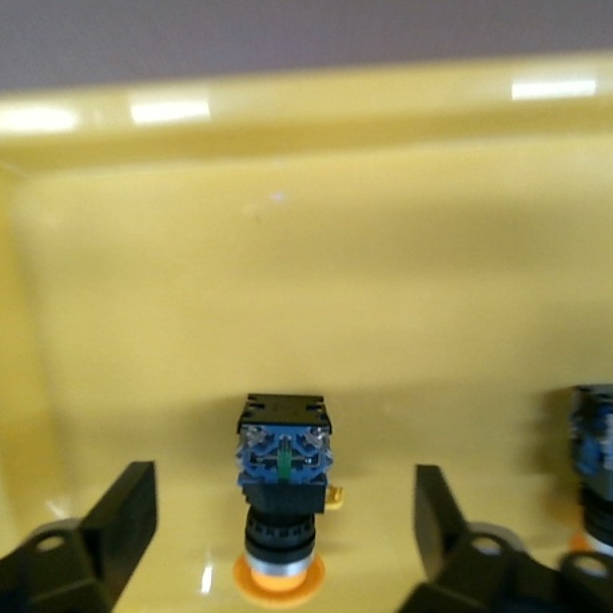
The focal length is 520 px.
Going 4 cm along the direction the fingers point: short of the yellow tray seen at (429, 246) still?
yes
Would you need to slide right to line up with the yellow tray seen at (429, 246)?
yes
